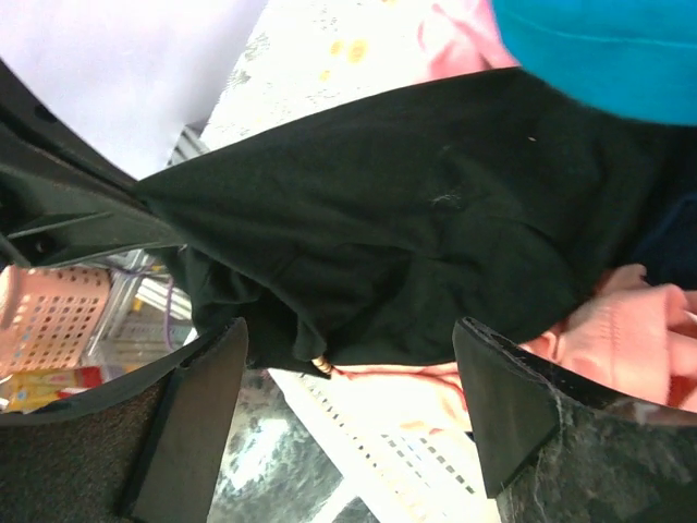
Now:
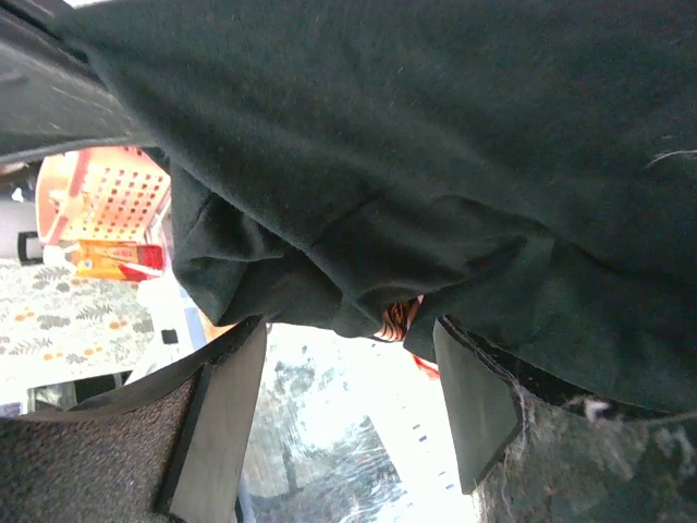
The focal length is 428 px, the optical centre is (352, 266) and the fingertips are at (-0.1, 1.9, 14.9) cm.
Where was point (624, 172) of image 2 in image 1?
[424, 211]
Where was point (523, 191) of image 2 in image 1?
[383, 232]
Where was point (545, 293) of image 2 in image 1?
[418, 291]
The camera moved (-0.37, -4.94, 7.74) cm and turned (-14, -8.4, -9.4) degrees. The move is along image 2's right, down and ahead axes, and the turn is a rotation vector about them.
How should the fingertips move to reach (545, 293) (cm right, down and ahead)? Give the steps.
Same point in image 1: (418, 291)
Lens distortion: small
Without the rotation = (418, 291) rotated by (14, 8.4, 9.4) degrees = (489, 201)
Disparity in y = 201 - 293 = -92 px
Pixels from centre = 201 - 266 = -65 px
Depth = (focal length * move down - pixels from centre * move ahead) / disparity = (428 * (-4.94) - (-65) * 7.74) / (-92) = (-2114.32 - (-503.1)) / (-92) = -1611.22 / (-92) = 17.5 cm
Right of the camera = (x - centre x) * depth / focal length = (545 - 352) * 17.5 / 428 = 7.9 cm
Down from the camera = (y - centre y) * depth / focal length = (293 - 266) * 17.5 / 428 = 1.1 cm
Offset = (right, down, depth) - fingertips = (7.9, 1.1, 17.5) - (-0.1, 1.9, 14.9) = (8.0, -0.8, 2.6) cm
Is that point where the fingertips would close? no
